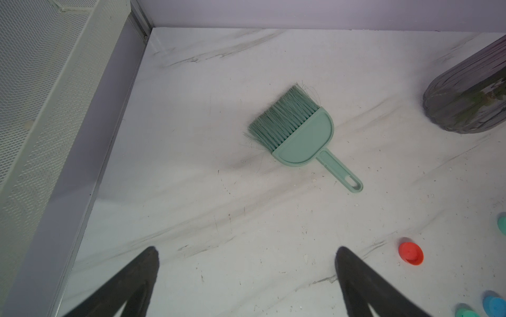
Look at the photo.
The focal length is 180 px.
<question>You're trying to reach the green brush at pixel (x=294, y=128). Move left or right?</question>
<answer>Right, judging by the image.</answer>
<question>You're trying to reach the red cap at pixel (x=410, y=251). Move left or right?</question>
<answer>Right, judging by the image.</answer>
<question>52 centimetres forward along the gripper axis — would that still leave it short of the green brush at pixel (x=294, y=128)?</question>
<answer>No</answer>
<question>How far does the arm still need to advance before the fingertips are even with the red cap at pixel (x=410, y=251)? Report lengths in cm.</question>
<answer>10.0 centimetres from the fingertips.</answer>
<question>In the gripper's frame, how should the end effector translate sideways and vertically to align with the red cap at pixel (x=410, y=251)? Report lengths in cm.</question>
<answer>Move the gripper 22.3 centimetres right and 13.2 centimetres down.</answer>
